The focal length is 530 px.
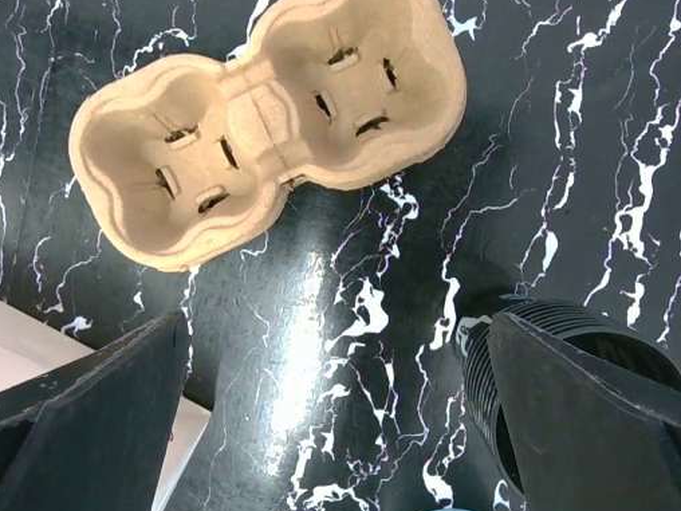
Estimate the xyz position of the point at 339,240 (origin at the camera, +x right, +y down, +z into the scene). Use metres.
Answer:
(-0.001, -0.010, 0.362)

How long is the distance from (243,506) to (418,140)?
292 mm

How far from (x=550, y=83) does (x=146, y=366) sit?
32.5 cm

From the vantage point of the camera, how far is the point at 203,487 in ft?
1.263

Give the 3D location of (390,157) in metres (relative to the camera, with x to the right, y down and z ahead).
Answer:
(0.026, -0.052, 0.277)

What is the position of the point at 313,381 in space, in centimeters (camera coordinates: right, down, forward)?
(-2.0, 9.0, 37.4)

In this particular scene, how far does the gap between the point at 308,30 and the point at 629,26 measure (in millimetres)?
217

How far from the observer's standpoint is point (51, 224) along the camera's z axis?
36.5 centimetres

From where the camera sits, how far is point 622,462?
0.078 m

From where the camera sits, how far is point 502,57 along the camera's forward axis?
346 mm

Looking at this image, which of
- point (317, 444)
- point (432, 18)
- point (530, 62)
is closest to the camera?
point (432, 18)

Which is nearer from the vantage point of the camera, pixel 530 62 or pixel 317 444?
pixel 530 62

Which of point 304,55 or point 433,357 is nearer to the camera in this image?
point 304,55

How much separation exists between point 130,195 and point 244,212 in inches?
2.69

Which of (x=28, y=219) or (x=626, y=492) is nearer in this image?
(x=626, y=492)

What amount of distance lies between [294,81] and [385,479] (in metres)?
0.281

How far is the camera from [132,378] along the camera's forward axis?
110 millimetres

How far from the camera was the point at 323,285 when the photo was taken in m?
0.366

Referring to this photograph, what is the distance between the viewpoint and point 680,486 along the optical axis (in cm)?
6.5

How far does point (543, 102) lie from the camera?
348 millimetres

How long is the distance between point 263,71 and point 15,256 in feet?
0.751

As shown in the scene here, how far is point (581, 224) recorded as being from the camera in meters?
0.357

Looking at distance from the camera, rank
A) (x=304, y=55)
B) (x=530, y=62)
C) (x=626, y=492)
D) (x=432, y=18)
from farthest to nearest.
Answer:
1. (x=530, y=62)
2. (x=304, y=55)
3. (x=432, y=18)
4. (x=626, y=492)
